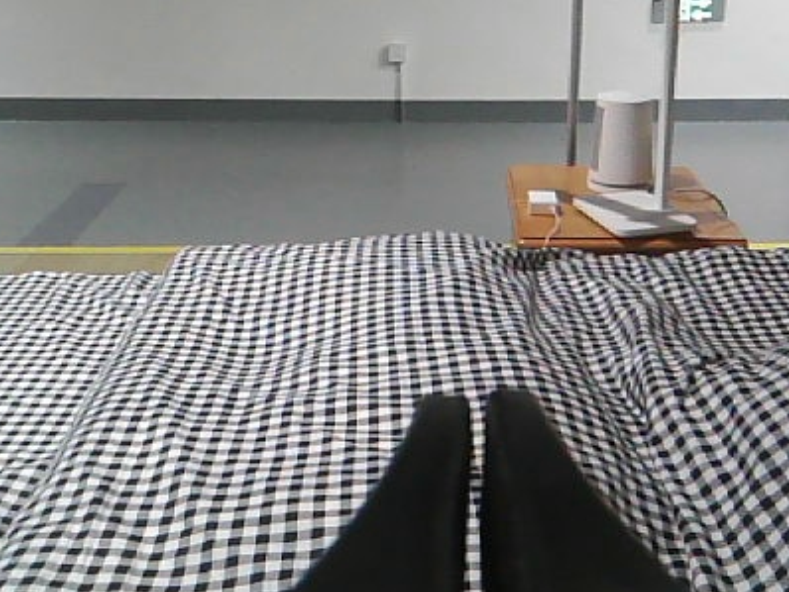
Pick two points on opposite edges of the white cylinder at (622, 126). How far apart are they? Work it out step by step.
Real size ≈ 18.7 cm
Edge pixels: (621, 187), (623, 92)
Size in the image = sqrt((623 - 621)^2 + (187 - 92)^2) = 95 px
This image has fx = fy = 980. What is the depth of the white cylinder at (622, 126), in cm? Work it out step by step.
Depth = focal length * real size / size in the image = 980 * 18.7 / 95 = 192.9 cm
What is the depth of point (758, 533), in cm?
80.2
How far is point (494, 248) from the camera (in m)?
1.437
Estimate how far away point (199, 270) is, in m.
1.358
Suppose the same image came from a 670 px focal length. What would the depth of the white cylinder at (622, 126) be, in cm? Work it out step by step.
Depth = focal length * real size / size in the image = 670 * 18.7 / 95 = 131.9 cm
